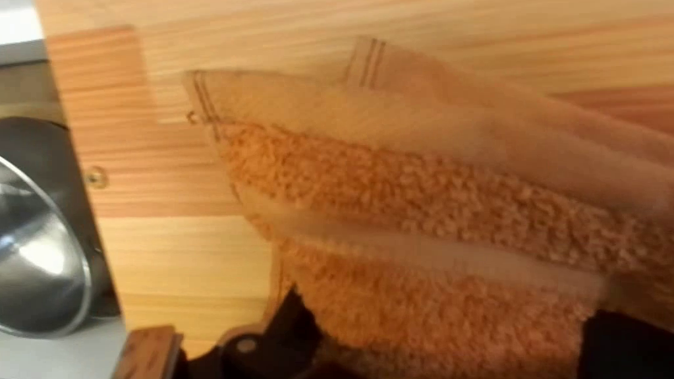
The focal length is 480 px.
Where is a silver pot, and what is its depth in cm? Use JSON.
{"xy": [27, 271], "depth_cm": 29.6}
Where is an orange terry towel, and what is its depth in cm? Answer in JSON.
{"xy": [466, 218], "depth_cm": 12.1}
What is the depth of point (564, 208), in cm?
11.7
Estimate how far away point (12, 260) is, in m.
0.296
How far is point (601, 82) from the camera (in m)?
0.120
